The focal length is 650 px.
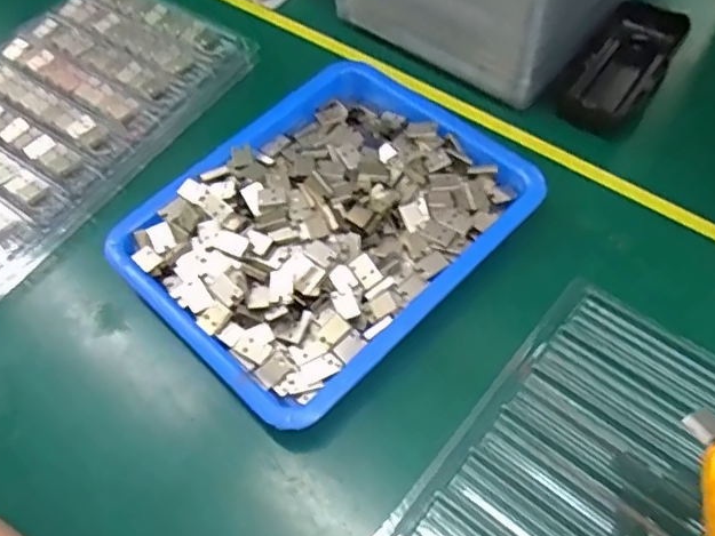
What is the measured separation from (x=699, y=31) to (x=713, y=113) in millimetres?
67

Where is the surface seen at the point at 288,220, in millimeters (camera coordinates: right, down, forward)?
(-39, -27, 369)

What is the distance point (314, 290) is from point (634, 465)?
7.21 inches

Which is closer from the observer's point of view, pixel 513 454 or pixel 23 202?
pixel 513 454

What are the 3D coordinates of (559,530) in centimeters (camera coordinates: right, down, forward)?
(9.6, 12.5, 31.0)

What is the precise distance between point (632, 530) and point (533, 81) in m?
0.275

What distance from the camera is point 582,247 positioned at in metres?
0.387

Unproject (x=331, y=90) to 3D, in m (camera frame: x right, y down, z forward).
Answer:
(-0.018, -0.120, 0.443)

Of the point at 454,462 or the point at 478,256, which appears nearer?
the point at 454,462

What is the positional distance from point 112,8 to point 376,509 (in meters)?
0.413

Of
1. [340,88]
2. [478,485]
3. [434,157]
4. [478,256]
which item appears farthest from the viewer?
[340,88]

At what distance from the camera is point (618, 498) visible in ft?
1.040

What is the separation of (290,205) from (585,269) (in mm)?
175

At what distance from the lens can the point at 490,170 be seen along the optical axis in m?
0.400

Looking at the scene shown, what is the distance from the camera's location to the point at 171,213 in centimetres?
38.4

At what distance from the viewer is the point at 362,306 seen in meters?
0.360

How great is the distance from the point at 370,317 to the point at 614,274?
0.146 meters

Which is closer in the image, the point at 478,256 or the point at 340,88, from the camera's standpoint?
the point at 478,256

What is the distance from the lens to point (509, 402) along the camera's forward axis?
0.337m

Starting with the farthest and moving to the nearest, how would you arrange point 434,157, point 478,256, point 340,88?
point 340,88 > point 434,157 > point 478,256

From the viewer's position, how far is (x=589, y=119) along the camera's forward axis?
17.70 inches

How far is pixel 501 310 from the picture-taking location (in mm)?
365

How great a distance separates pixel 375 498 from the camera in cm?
34.7
